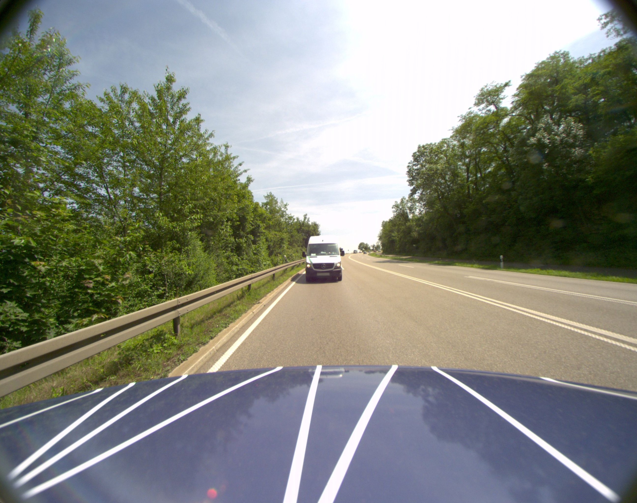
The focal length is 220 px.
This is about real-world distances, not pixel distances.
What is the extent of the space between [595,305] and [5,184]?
1336cm

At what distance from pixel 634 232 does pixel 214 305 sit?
993 inches

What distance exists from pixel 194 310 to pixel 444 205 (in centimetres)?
3784

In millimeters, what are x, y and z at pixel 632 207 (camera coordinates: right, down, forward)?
(23387, -3438, 16706)

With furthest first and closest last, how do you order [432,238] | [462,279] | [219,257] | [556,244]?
[432,238] > [556,244] > [462,279] > [219,257]

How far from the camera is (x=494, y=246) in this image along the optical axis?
1040 inches

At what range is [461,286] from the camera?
997cm

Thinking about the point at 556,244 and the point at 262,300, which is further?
the point at 556,244

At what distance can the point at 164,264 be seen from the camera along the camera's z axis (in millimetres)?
6346

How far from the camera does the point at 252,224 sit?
1554 centimetres

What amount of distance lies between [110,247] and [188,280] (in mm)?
2610

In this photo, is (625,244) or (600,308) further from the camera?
(625,244)

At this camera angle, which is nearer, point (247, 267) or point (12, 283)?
point (12, 283)

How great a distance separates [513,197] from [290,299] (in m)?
28.8

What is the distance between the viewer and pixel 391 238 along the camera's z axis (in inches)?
3109

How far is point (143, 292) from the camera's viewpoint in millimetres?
5839

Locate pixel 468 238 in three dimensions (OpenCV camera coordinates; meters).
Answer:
(21.49, -2.24, 32.39)

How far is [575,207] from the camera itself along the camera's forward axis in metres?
17.6

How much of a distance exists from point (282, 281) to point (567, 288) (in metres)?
12.2

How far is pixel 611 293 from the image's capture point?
7761 millimetres

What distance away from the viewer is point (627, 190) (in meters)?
14.9

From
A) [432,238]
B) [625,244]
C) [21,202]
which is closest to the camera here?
[21,202]

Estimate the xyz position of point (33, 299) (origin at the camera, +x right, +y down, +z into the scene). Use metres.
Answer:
(-4.25, 0.67, 3.32)
